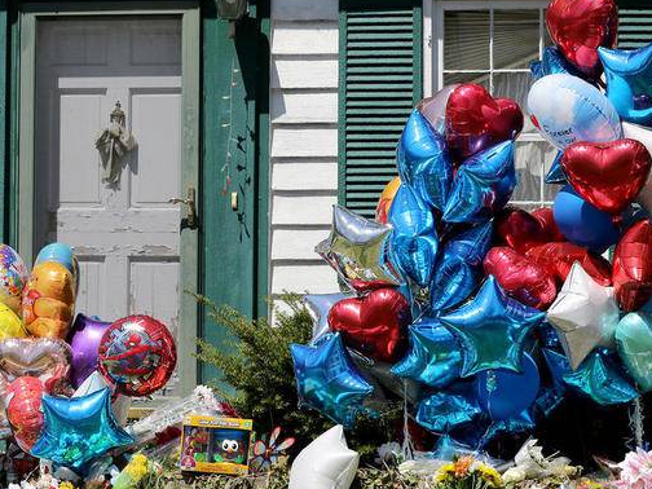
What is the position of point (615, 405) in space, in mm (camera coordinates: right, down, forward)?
(1304, 727, 12785)

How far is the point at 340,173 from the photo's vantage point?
53.9ft

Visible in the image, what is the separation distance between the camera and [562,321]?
11.5m

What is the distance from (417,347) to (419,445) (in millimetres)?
778

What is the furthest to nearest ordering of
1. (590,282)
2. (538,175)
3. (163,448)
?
(538,175)
(163,448)
(590,282)

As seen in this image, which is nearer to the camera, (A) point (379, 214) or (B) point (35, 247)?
(A) point (379, 214)

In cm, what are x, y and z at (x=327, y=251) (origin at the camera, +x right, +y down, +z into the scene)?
(1, 3, 1298)

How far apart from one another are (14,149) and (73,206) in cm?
50

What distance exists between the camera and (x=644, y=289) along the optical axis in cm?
1170

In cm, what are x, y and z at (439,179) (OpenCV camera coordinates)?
(50, -29, 1239)

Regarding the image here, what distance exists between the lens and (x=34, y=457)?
13.9m

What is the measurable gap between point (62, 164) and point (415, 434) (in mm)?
4808

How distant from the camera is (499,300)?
11740 mm

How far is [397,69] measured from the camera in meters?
16.4

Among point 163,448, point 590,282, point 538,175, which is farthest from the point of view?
point 538,175

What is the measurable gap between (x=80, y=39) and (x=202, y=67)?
0.87 m

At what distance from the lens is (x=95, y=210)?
17.0 metres

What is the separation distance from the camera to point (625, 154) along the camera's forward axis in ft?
37.9

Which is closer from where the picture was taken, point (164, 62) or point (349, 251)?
point (349, 251)

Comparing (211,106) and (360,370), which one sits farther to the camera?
(211,106)

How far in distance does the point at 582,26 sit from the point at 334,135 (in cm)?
420

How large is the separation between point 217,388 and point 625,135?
409cm

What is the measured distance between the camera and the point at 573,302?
1149 cm
